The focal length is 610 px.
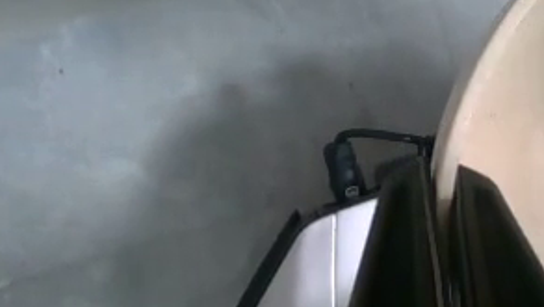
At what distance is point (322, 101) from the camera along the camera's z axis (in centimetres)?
70.0

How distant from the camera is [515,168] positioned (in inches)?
5.62

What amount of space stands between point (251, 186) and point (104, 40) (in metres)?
0.212

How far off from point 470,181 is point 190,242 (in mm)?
615

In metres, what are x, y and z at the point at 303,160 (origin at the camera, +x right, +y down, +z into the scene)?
(0.039, 0.009, 0.700)

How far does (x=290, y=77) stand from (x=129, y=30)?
6.76 inches

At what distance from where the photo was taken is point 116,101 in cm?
68.9

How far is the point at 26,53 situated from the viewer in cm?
67.7

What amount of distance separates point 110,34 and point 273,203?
24.3cm

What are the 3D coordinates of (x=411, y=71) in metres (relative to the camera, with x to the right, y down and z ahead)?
(0.163, -0.095, 0.700)

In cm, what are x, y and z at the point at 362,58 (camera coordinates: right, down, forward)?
(10.6, -10.8, 70.0)

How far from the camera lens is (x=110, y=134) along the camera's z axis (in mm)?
691

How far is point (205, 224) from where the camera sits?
700mm

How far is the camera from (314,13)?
69.3 centimetres

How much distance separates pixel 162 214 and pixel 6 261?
165mm

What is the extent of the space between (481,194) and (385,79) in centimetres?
61.5

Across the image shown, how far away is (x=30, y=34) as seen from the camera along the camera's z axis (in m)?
0.652

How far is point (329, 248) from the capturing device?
451mm
